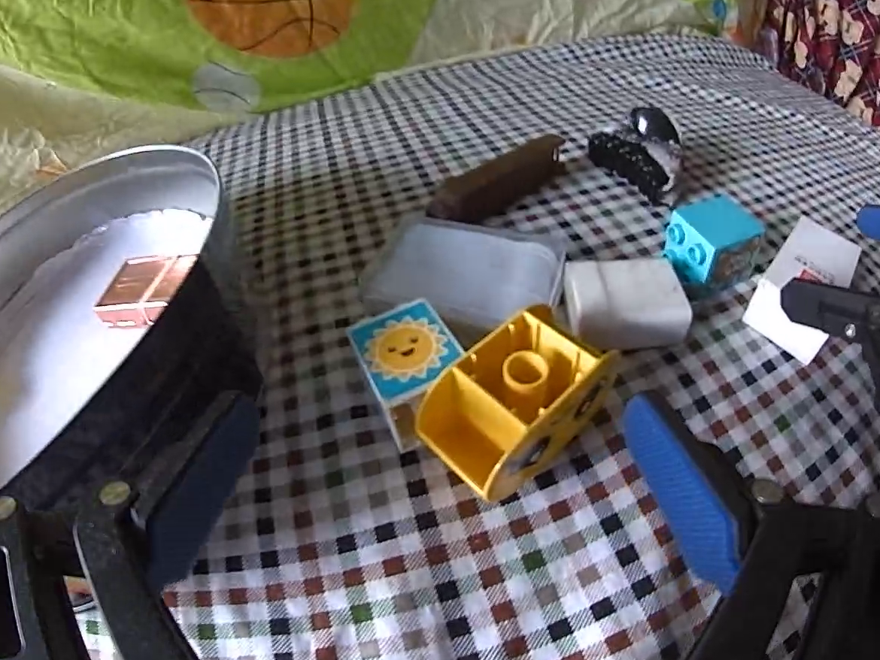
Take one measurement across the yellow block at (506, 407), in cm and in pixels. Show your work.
True span ≈ 5.3 cm
Edges: (449, 468), (573, 338)
Span in the image = √((573 − 449)² + (468 − 338)²) = 180 px
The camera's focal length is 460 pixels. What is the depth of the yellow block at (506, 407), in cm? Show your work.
Distance from the camera = focal length × true span ÷ span in the image = 460 × 5.3 ÷ 180 = 13.5 cm
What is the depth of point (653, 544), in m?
0.113
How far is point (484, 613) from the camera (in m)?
0.107
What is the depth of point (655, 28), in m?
0.497
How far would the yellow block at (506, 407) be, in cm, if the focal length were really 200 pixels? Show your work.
Distance from the camera = focal length × true span ÷ span in the image = 200 × 5.3 ÷ 180 = 5.9 cm
